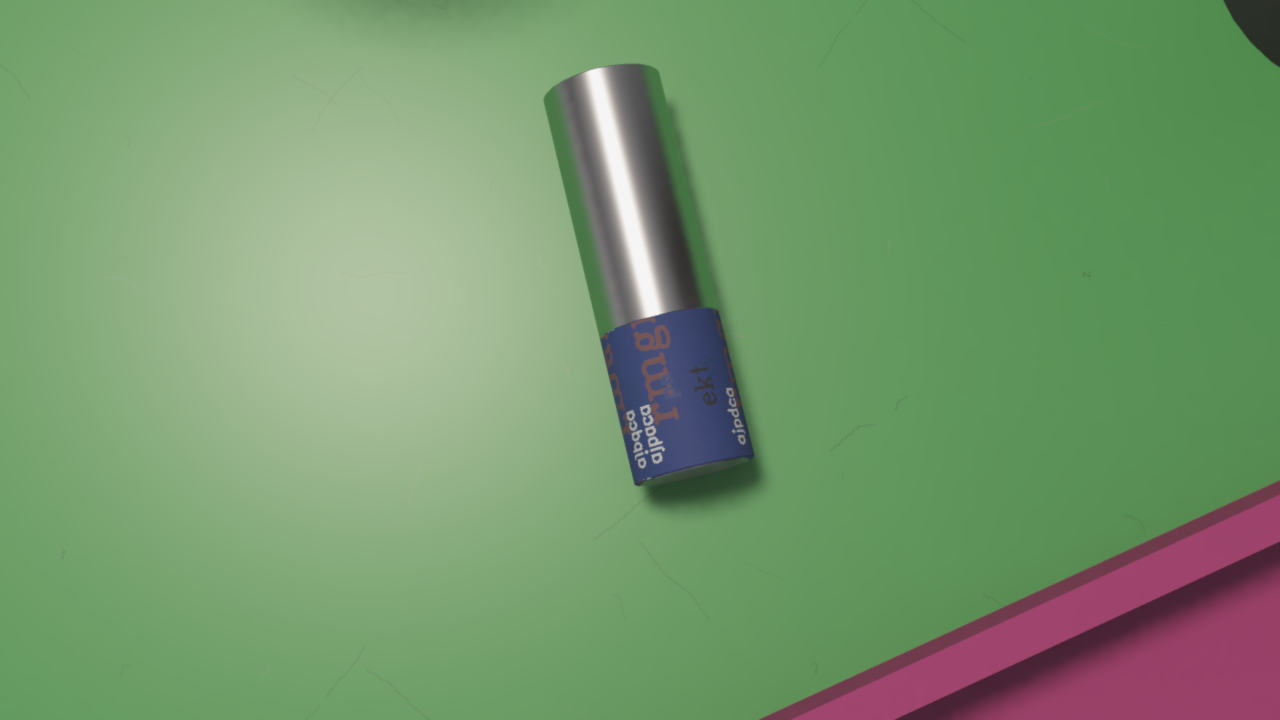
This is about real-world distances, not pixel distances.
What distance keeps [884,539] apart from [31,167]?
167mm

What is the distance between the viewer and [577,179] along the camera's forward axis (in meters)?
0.273

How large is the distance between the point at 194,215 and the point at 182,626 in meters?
0.073

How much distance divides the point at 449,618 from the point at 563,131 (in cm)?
8.6

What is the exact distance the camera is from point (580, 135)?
0.893ft

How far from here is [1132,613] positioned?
0.904 feet

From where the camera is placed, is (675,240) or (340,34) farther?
(340,34)

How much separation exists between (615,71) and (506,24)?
0.109 ft

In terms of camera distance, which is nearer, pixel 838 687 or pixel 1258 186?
pixel 838 687

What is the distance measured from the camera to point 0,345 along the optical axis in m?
0.286

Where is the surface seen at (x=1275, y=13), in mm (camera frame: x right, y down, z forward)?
(112, -61, 283)

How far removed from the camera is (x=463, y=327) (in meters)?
0.286

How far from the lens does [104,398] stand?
28.4 cm

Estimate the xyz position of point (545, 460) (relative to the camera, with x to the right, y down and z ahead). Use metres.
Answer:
(-0.017, 0.018, 0.283)

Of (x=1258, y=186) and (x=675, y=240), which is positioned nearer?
(x=675, y=240)

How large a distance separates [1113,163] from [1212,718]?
9.9cm

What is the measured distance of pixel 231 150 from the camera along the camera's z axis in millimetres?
291

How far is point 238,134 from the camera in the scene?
0.958 ft

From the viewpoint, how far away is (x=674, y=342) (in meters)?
0.265

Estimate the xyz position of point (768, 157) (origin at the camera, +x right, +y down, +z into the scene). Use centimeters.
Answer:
(2.3, -3.7, 29.1)

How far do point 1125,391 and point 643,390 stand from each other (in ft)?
0.288
